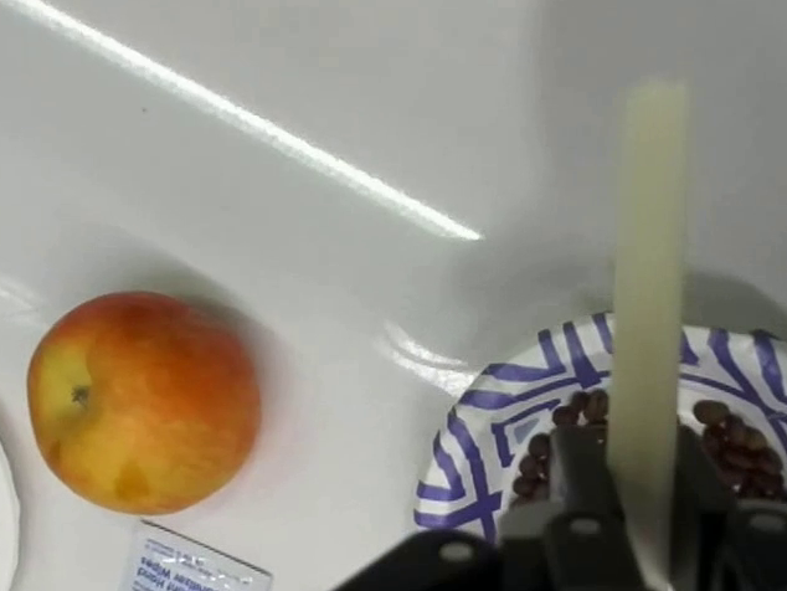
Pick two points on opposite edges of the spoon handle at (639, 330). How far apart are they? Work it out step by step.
Physical size ≈ 1.2 cm
Edges: (613, 329), (681, 332)
Size in the image = √((681 - 613)² + (332 - 329)²) = 68 px
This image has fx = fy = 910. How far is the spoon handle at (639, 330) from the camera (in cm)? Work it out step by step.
Distance from the camera = focal length × physical size / size in the image = 910 × 1.2 / 68 = 16.1 cm
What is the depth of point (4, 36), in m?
0.346
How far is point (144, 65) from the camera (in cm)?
33.7
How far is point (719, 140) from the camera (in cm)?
30.3
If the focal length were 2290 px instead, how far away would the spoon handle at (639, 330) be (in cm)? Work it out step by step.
Distance from the camera = focal length × physical size / size in the image = 2290 × 1.2 / 68 = 40.4 cm
